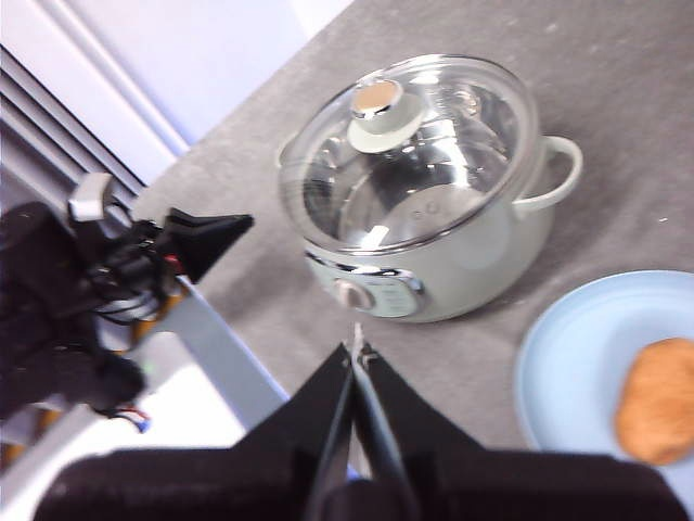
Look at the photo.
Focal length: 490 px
Q: Cutting a strip off one side of this photo to lose the steamer but keep the potato, which side should I cut, left or right?
A: Left.
Q: If the camera were pointing due north, would the potato be east or west of the steamer?
A: East.
Q: Suppose the image is rotated 180 degrees. Which of the potato or the steamer would end up nearer the bottom edge?
A: The steamer.
